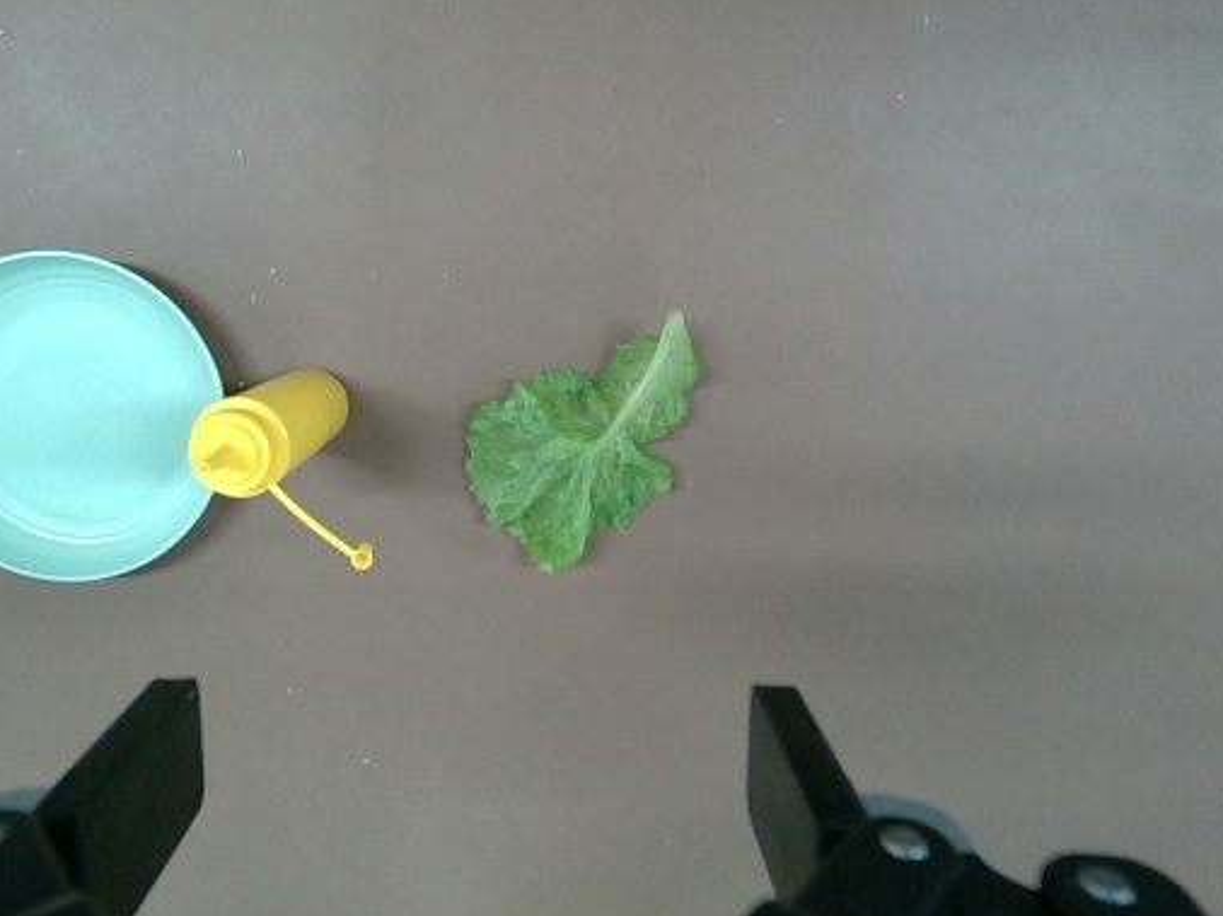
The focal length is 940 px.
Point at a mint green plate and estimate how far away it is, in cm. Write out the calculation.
Position in the image: (51, 375)
Edge pixels: (35, 575), (73, 253)
Size in the image = sqrt((73 - 35)^2 + (575 - 253)^2) = 324 px
Actual size: about 19.7 cm
Distance = focal length * actual size / size in the image = 940 * 19.7 / 324 = 57.2 cm
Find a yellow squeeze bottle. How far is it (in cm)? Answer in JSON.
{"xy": [252, 436], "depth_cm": 42.2}
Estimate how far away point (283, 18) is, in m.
0.544
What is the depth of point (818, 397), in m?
0.572
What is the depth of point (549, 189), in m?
0.557
